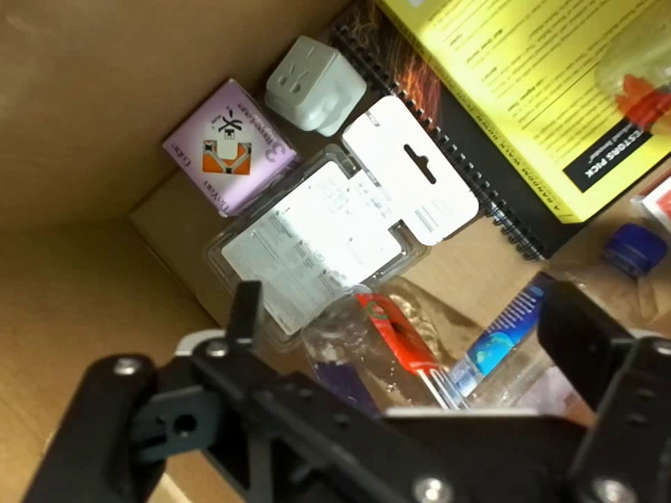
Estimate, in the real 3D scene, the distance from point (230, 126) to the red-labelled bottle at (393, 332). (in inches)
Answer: 6.7 inches
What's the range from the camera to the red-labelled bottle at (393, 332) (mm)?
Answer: 343 millimetres
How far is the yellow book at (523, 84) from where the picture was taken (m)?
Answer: 0.319 metres
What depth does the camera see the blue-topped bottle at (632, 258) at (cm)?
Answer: 32.3 centimetres
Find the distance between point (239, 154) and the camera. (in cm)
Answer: 31.4 centimetres
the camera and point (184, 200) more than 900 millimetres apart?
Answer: no
